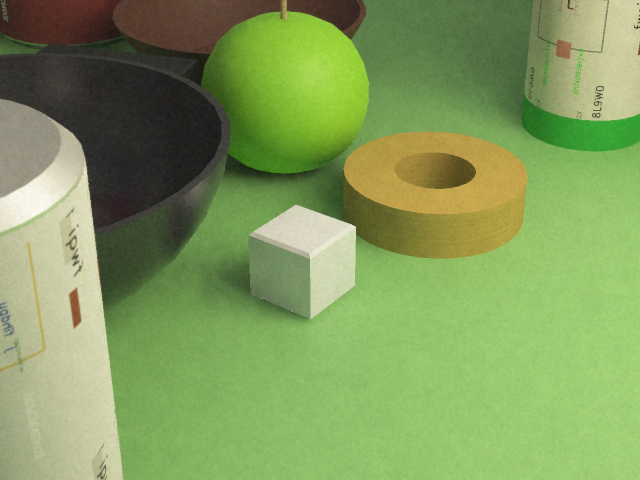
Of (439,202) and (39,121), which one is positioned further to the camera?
(439,202)

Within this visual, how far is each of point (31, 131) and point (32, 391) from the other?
0.052m

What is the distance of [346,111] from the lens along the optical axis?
17.57 inches

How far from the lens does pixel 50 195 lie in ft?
0.672

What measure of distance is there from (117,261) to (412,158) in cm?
16.0

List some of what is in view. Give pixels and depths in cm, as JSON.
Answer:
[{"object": "block", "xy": [302, 261], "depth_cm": 36.9}]

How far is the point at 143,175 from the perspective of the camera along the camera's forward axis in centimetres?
42.8

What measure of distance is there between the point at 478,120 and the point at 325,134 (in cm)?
10.8

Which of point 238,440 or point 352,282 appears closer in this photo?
point 238,440

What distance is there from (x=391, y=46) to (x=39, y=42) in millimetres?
191

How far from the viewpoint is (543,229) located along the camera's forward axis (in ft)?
1.423

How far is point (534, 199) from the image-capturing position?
455 mm

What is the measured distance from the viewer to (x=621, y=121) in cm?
48.9

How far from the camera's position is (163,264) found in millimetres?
356

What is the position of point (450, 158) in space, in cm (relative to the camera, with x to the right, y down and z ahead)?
(5.3, -3.3, 44.9)

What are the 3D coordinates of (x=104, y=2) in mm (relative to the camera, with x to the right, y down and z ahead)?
(-115, -127, 593)

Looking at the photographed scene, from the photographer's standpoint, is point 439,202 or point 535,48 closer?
point 439,202

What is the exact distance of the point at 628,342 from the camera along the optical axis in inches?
14.51
